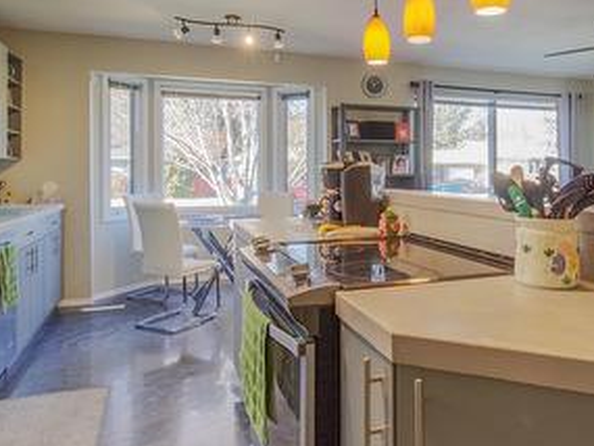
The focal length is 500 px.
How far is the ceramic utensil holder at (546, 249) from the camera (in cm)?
119.3
